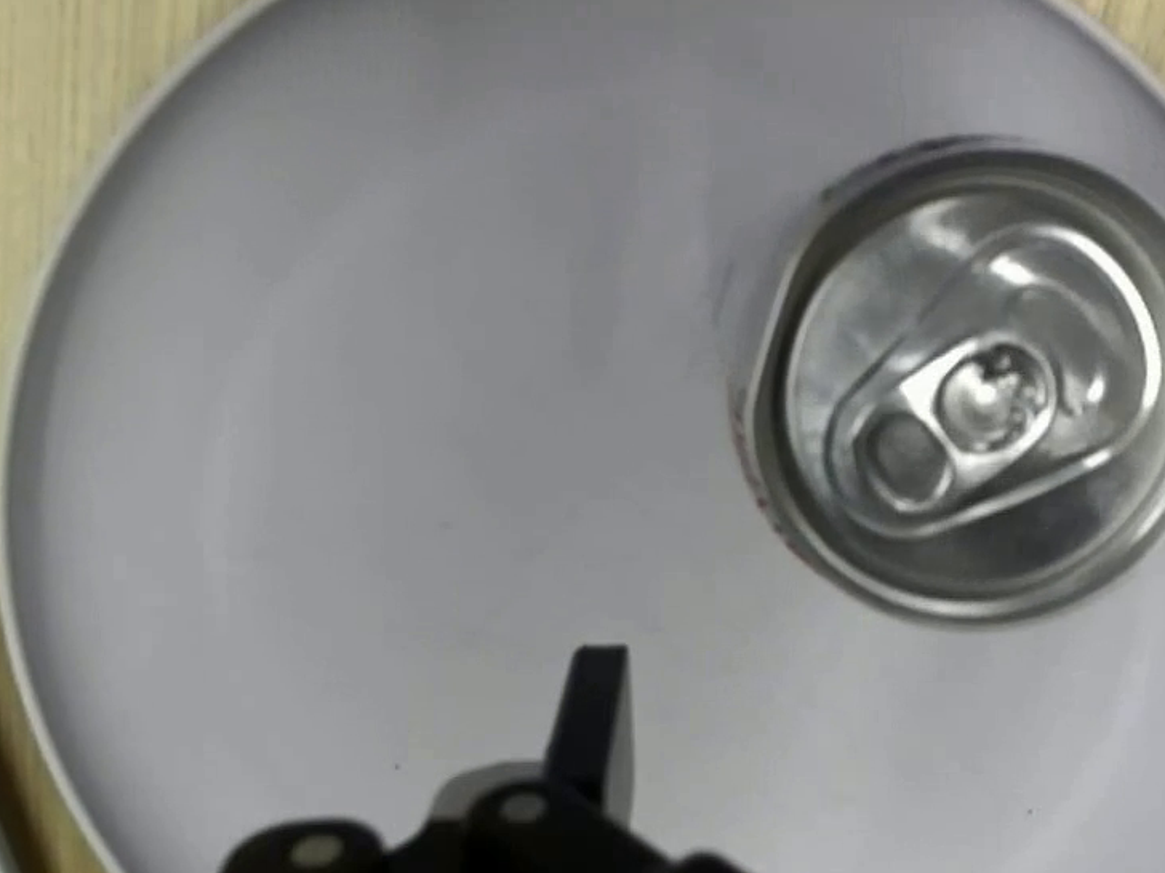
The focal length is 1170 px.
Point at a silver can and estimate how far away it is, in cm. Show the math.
Pixel: (981, 410)
Opposite edges: (917, 615), (1060, 159)
Apparent size = √((1060 - 917)² + (615 - 159)²) = 478 px
Actual size ≈ 5.4 cm
Distance = focal length · actual size / apparent size = 1170 · 5.4 / 478 = 13.2 cm
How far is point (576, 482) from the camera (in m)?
0.240
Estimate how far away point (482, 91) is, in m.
0.218
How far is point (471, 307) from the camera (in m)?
0.230
